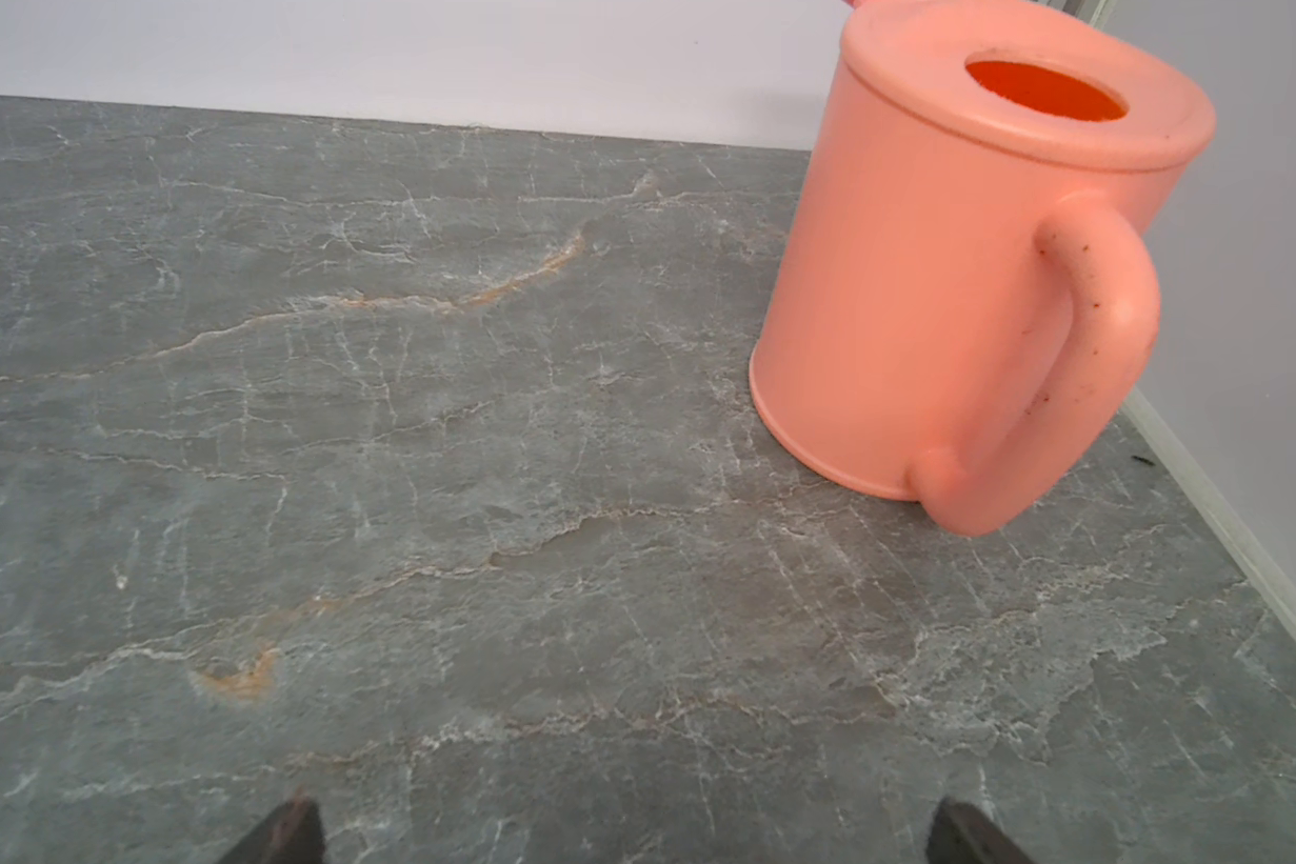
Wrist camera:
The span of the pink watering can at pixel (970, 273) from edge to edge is 0.09 m.
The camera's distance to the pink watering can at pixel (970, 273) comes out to 0.19 m.
